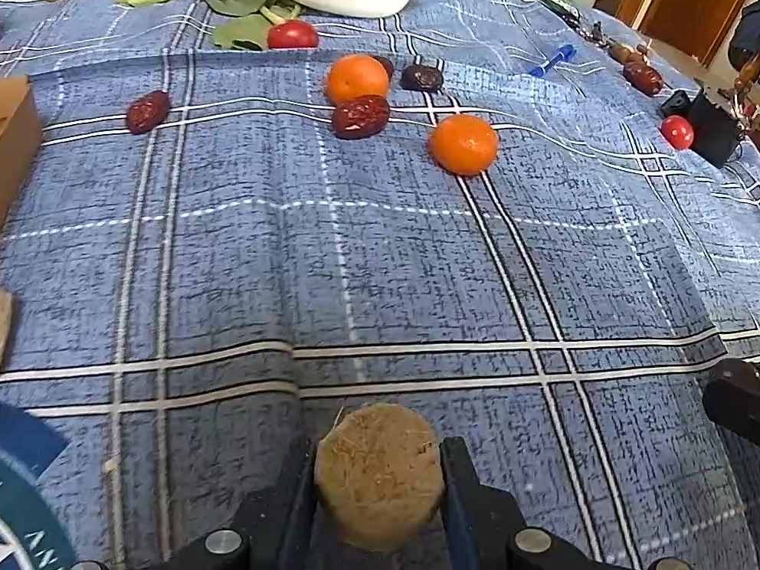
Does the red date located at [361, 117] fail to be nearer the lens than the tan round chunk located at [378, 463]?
yes
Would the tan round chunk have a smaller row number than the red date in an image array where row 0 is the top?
no
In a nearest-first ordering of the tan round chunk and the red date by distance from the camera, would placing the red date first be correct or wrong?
wrong
